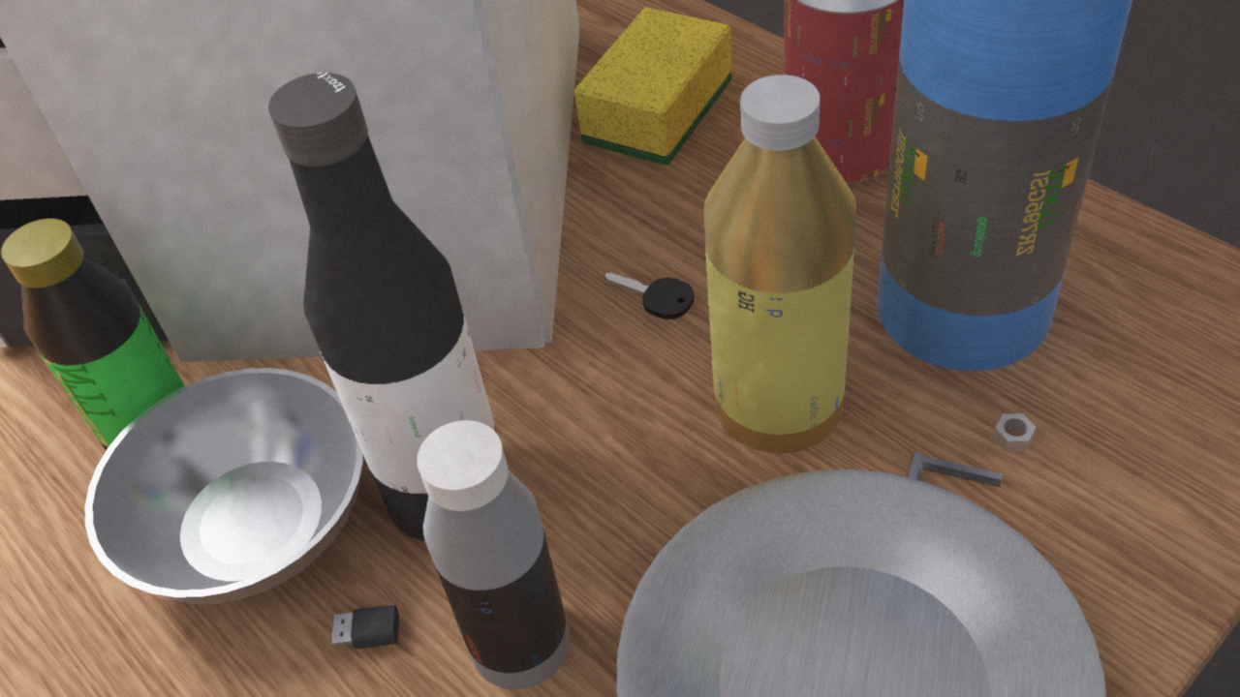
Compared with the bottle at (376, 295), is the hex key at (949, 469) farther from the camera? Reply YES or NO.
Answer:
YES
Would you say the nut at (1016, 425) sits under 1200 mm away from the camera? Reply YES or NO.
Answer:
YES
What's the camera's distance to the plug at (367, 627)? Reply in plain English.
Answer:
Relative to the camera, the plug at (367, 627) sits at a depth of 530 mm.
